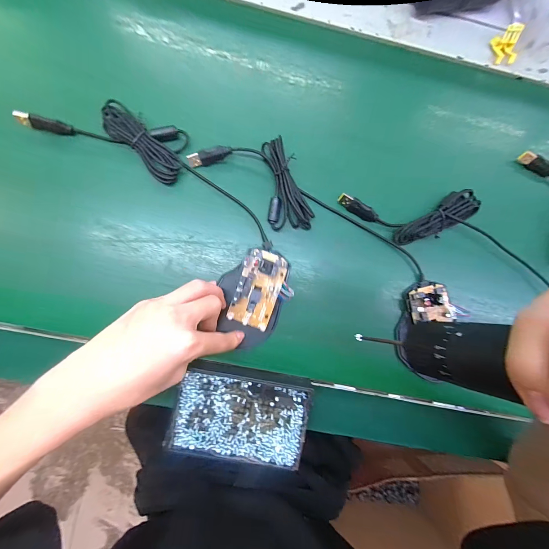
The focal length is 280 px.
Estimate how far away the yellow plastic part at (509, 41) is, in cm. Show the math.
Opposite edges: (510, 24), (498, 65)
Real size ≈ 5.1 cm
Size in the image = √((510 − 498)² + (65 − 24)²) = 43 px
Depth = focal length × real size / size in the image = 280 × 5.1 / 43 = 33.2 cm
